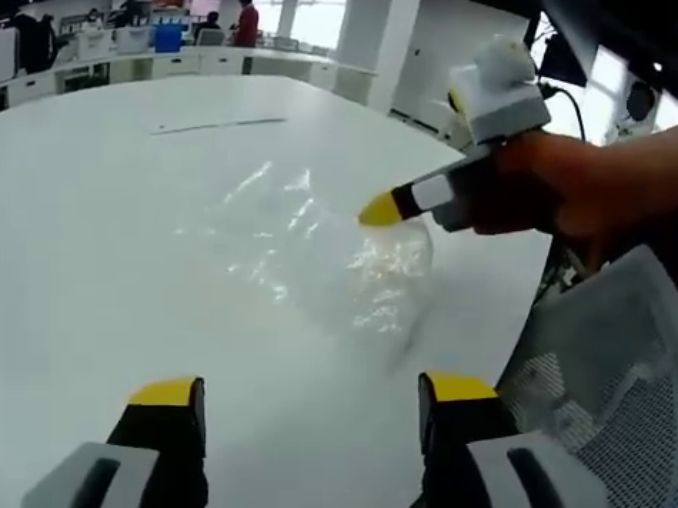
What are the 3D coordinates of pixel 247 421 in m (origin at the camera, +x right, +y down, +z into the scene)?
(-0.052, 0.102, 0.156)

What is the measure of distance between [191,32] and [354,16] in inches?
103.88

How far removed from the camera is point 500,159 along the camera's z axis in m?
0.18

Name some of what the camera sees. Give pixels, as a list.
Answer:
- round white table (29,266)
- crinkled clear plastic zip bag (316,246)

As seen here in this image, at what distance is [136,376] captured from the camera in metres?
0.15

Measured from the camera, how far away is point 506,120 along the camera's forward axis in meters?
0.17

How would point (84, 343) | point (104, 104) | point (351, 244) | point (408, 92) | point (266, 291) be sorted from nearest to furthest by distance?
point (84, 343) → point (266, 291) → point (351, 244) → point (104, 104) → point (408, 92)

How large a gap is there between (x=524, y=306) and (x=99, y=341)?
16.89 inches

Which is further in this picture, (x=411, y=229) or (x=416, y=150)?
(x=416, y=150)

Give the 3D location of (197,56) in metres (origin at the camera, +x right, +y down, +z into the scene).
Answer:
(-1.040, -1.506, 1.750)

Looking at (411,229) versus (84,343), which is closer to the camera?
(84,343)

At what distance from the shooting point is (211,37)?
303.2cm

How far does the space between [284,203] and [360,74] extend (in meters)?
3.92

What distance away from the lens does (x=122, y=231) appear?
9.32 inches

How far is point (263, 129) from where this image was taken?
0.53 meters

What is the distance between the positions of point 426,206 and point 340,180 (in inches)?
9.20

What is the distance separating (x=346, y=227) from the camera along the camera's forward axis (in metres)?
0.34

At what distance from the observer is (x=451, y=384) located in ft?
0.31
